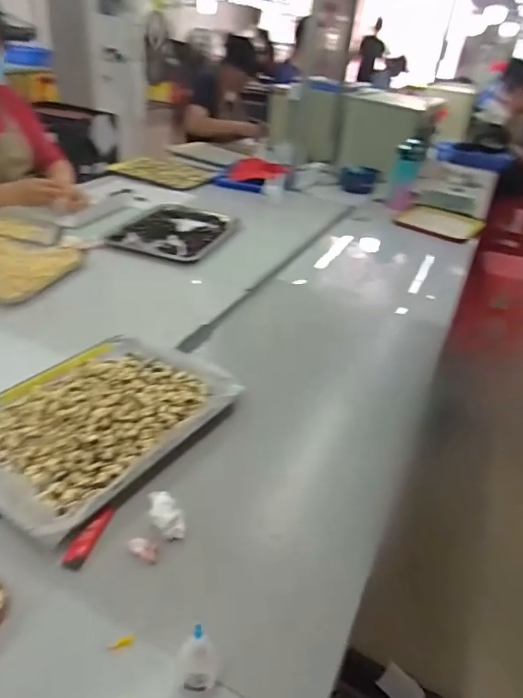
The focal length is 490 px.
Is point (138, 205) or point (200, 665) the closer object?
point (200, 665)

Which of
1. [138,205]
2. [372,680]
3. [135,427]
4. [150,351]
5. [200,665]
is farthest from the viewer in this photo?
[138,205]

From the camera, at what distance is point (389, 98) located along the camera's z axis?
214.2cm

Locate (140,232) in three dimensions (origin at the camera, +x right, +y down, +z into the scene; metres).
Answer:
(-0.306, -0.293, 1.233)

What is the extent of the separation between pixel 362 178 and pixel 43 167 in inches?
44.48

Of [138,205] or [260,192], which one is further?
[260,192]

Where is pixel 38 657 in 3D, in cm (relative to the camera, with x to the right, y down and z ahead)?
(-19.7, 27.1, 43.1)

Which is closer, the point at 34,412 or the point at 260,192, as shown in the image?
the point at 34,412

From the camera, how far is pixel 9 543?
506 millimetres

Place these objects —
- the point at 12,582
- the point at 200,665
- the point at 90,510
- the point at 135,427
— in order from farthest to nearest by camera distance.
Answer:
the point at 135,427
the point at 90,510
the point at 12,582
the point at 200,665

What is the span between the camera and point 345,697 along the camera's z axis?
95.0 centimetres

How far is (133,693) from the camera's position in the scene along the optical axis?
418 millimetres

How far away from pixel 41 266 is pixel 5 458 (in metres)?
0.54

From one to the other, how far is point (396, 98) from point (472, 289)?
1091 mm

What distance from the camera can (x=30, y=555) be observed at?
1.633 ft

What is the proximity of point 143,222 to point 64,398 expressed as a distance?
29.39 inches

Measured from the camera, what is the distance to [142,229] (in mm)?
1247

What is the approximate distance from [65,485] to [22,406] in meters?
0.16

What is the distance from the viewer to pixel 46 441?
0.62 metres

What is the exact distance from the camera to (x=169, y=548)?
53.4cm

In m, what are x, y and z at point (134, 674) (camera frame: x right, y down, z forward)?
(-0.111, 0.286, 0.429)

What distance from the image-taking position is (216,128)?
2.23m

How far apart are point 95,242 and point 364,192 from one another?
3.637ft
